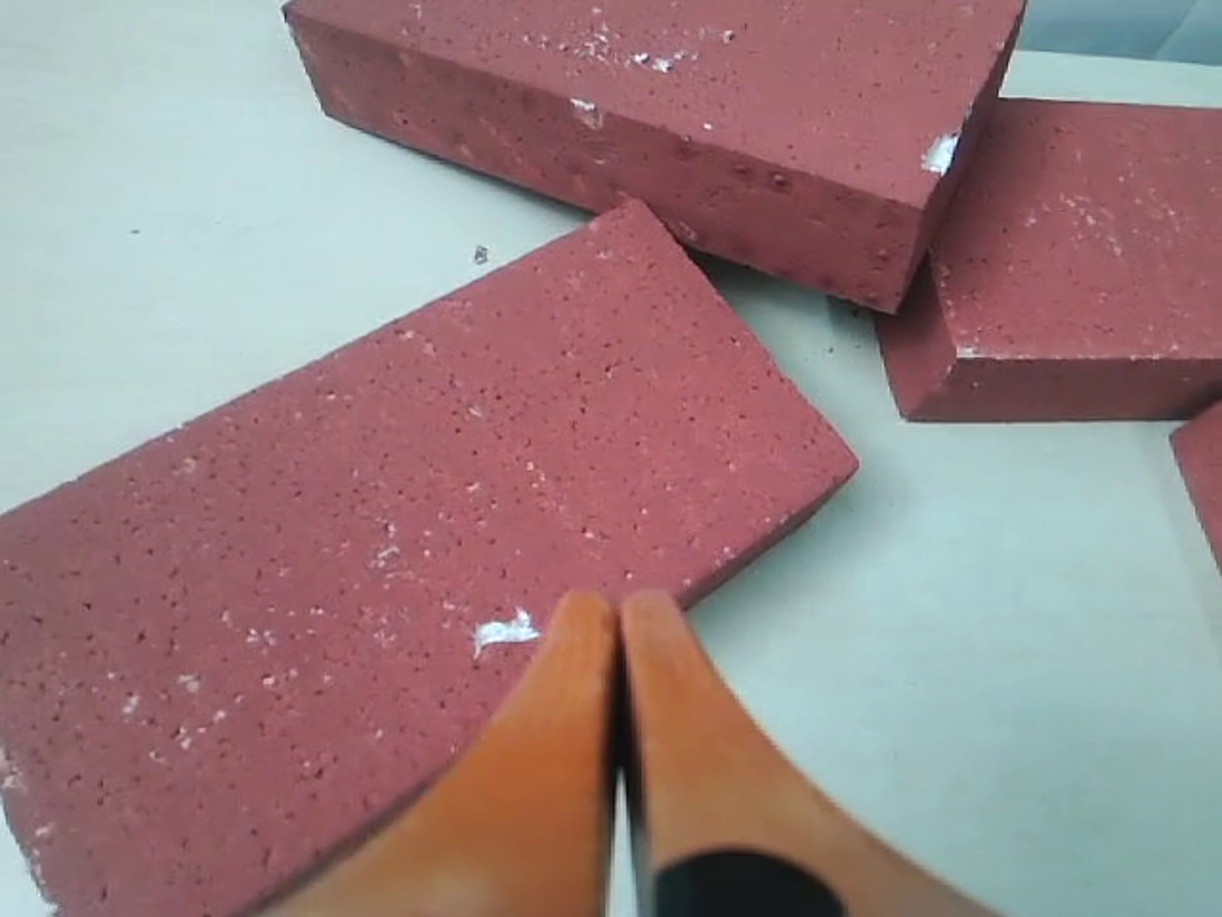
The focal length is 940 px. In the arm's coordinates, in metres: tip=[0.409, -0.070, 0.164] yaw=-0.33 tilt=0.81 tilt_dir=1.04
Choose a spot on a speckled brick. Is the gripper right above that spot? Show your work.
Speckled brick: at (243, 610)
Where the gripper would land: (507, 756)
Offset right in the picture: about -0.069 m
Offset up in the picture: about 0.035 m
Picture right, in the arm's axes = (cos(yaw), sin(yaw)) = (cos(-0.33), sin(-0.33)) = (0.946, -0.324)
Picture up, in the arm's axes = (-sin(yaw), cos(yaw)) = (0.324, 0.946)
Move = offset right * picture right + offset up * picture up = -0.069 * (0.946, -0.324) + 0.035 * (0.324, 0.946) = (-0.054, 0.055) m
New position = tip + move = (0.409, -0.070) + (-0.054, 0.055) = (0.355, -0.015) m
Distance to move = sqrt((-0.054)^2 + 0.055^2) = 0.077 m
Lined up (within 0.02 m)? 0.077 >= 0.02, so no
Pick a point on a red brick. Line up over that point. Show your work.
Red brick: at (1190, 440)
Where the gripper would land: (507, 756)
Offset right in the picture: about 0.260 m
Offset up in the picture: about 0.122 m
Picture right, in the arm's axes = (cos(yaw), sin(yaw)) = (cos(-0.33), sin(-0.33)) = (0.946, -0.324)
Picture up, in the arm's axes = (-sin(yaw), cos(yaw)) = (0.324, 0.946)
Move = offset right * picture right + offset up * picture up = 0.260 * (0.946, -0.324) + 0.122 * (0.324, 0.946) = (0.285, 0.031) m
New position = tip + move = (0.409, -0.070) + (0.285, 0.031) = (0.694, -0.039) m
Distance to move = sqrt(0.285^2 + 0.031^2) = 0.287 m
Lined up to begin with (within 0.02 m)? 0.287 >= 0.02, so no
